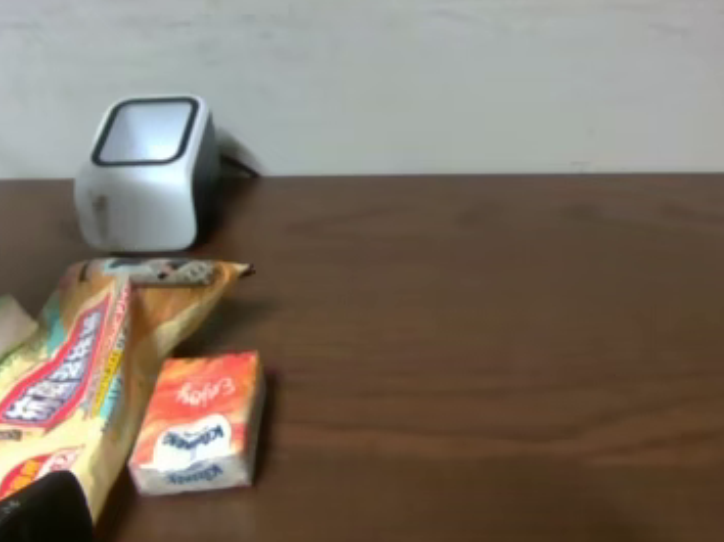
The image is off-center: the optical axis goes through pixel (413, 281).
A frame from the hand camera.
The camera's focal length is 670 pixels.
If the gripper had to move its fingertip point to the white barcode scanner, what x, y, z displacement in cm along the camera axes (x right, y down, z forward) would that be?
-19.2, -10.5, 37.9
